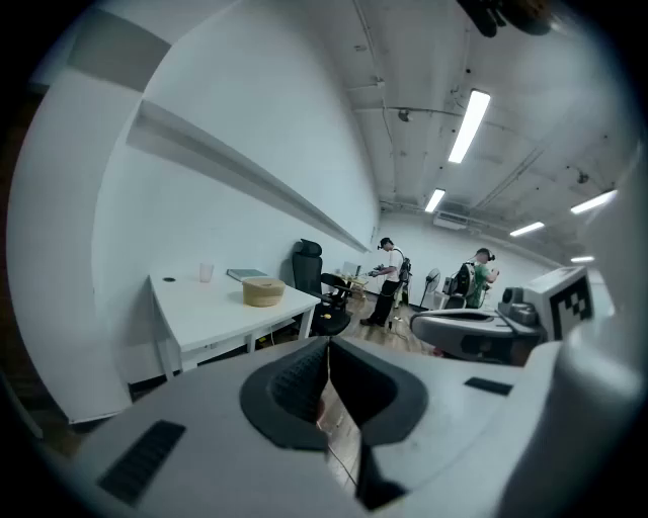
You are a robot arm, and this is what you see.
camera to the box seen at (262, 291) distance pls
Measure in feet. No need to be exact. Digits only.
2
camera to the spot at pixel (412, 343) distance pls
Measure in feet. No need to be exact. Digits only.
7
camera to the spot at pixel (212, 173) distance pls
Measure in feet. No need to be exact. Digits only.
2
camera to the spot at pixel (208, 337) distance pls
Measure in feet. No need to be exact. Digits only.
1
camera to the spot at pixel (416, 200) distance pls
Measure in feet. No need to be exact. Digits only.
14
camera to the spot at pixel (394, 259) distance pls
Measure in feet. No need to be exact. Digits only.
9
